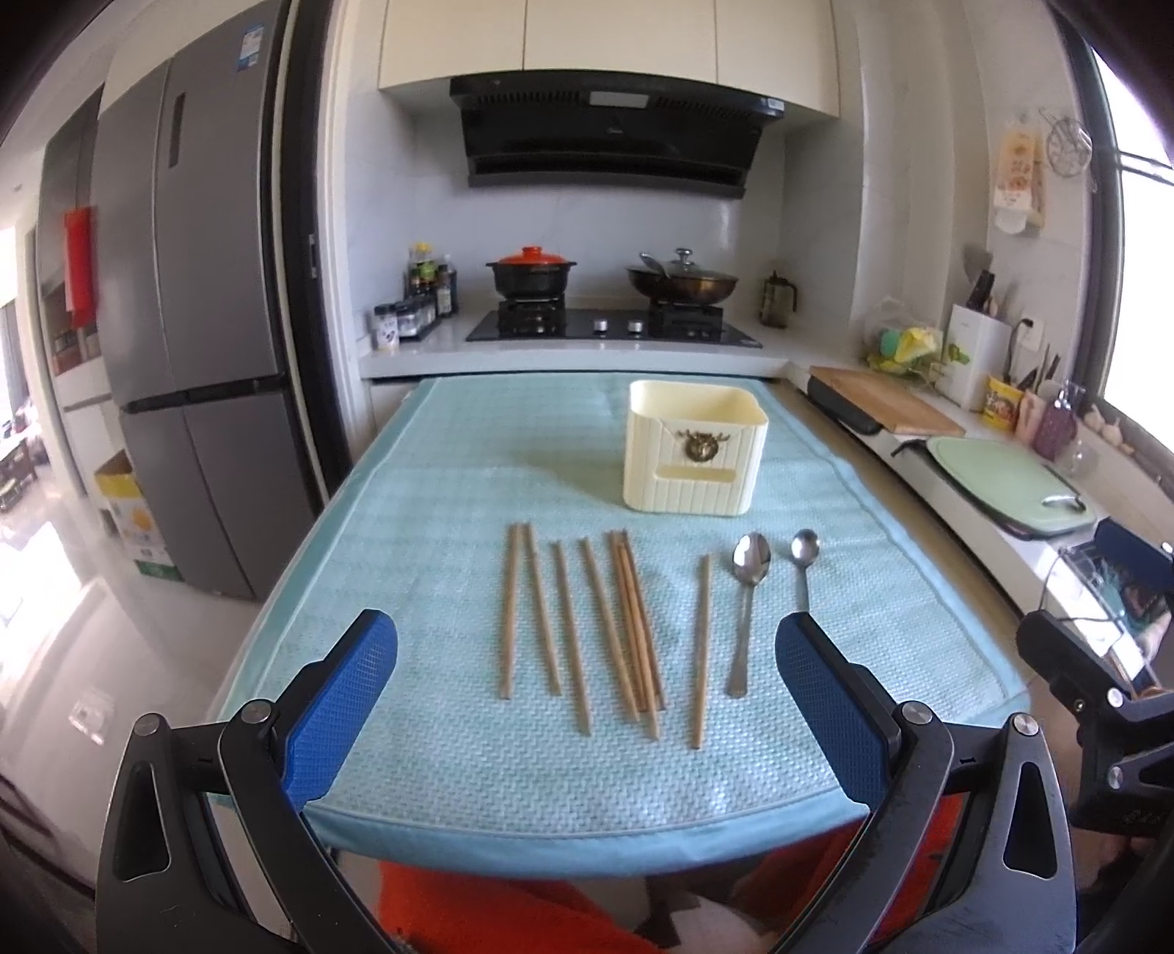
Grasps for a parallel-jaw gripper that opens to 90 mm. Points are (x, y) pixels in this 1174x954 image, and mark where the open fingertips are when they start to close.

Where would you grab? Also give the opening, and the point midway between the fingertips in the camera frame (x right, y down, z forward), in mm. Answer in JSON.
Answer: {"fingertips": [[782, 545], [825, 560]], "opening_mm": 54, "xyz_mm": [250, 76, 468]}

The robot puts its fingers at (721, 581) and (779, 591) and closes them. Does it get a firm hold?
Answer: No

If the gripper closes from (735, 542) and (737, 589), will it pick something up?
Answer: No

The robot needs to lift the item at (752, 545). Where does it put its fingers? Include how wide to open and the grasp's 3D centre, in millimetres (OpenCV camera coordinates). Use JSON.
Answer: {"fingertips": [[723, 559], [776, 568]], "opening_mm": 60, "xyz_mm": [177, 83, 454]}

